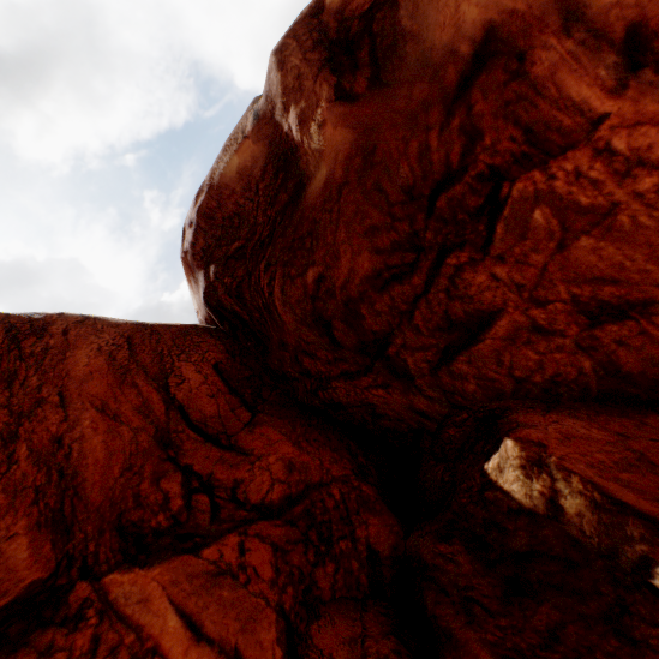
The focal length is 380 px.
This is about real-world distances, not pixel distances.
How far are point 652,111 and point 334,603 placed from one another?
876cm

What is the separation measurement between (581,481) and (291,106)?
941 centimetres

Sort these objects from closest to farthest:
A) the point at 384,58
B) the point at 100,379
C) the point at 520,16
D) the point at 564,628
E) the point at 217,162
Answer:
the point at 564,628
the point at 520,16
the point at 384,58
the point at 100,379
the point at 217,162

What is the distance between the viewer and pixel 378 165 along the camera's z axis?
764 cm

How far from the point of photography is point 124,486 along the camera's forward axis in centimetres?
728

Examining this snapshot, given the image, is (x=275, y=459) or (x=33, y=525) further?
(x=275, y=459)

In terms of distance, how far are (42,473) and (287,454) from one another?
4.68 metres

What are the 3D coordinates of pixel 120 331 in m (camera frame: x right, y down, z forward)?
(-5.83, 0.05, 10.75)

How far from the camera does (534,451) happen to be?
5838 mm

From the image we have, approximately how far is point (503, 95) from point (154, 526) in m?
9.31

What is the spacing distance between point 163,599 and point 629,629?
5940mm

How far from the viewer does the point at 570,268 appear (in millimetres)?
6052

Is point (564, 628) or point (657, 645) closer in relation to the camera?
point (657, 645)

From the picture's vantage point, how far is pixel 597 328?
650 centimetres

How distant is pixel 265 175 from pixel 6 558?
31.9 ft

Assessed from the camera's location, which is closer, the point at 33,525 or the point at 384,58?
the point at 33,525

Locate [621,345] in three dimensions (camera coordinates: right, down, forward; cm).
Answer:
(496, 25, 653)

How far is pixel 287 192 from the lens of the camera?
33.4ft

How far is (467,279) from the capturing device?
699cm

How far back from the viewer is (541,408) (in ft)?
23.2

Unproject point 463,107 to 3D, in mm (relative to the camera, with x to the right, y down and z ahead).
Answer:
(2372, -3924, 6633)

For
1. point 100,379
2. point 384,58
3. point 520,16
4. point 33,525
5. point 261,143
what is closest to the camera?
point 520,16

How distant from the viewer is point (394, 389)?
371 inches
